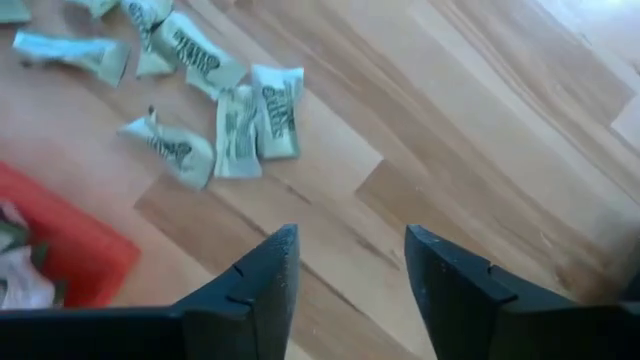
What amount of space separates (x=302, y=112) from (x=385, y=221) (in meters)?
0.09

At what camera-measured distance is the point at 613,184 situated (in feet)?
0.78

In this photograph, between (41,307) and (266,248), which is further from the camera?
(41,307)

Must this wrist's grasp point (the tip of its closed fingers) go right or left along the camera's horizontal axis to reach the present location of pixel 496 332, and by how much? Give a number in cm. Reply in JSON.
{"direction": "right", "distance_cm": 2.1}

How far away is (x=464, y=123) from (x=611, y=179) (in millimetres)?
121

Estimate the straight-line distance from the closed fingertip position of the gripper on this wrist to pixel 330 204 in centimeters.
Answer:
10.8

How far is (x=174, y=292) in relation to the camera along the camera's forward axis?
0.20 metres

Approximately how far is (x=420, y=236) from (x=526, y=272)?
0.18m

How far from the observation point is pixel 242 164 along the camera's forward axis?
8.09 inches

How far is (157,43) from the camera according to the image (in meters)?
0.20

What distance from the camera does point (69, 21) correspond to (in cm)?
20.3

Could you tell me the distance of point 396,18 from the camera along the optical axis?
0.739 feet

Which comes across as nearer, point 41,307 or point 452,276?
point 452,276

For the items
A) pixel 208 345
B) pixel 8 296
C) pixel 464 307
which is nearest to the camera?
pixel 208 345

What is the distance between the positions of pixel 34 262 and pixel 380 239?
20.4 centimetres

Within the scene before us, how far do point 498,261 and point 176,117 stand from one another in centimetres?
23.9

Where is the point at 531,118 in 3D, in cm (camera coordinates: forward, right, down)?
(23.3, 14.9, -4.5)

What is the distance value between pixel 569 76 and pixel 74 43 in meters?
0.34

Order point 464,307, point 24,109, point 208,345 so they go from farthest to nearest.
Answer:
point 24,109 > point 464,307 > point 208,345

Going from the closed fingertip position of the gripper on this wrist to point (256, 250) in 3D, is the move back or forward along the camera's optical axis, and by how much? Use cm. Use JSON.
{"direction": "back", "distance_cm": 2.4}

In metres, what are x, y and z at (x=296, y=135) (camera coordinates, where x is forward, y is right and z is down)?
(0.211, -0.019, -0.029)

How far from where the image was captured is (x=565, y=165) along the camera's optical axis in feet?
0.77

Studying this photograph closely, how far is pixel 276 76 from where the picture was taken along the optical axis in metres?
0.21

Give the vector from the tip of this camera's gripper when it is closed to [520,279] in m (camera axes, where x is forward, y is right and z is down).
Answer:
(-0.041, 0.031, 0.002)

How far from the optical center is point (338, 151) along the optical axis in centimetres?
21.8

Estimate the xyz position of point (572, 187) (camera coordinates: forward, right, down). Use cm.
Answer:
(23.4, 18.0, 0.5)
